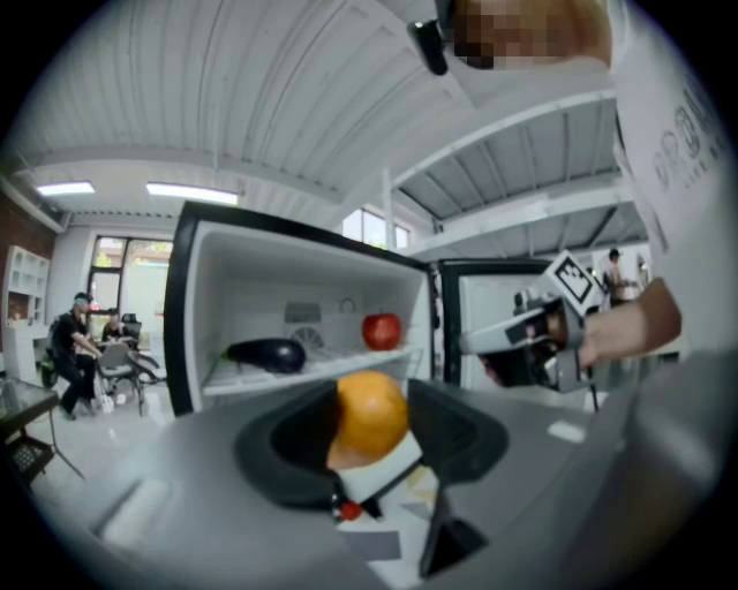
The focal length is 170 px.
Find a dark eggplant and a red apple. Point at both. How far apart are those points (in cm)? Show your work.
Dark eggplant: pixel (278, 355), depth ≈ 17.4 cm
Red apple: pixel (383, 328), depth ≈ 30.1 cm
Difference across the image ≈ 12.5 cm
Depth difference = 30.1 − 17.4 = 12.7 cm
Straight-line distance = √(difference across the image² + depth difference²) = √(12.5² + 12.7²) = 17.8 cm
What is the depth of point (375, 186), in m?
1.90
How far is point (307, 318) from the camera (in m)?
0.39
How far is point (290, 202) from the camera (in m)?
2.40
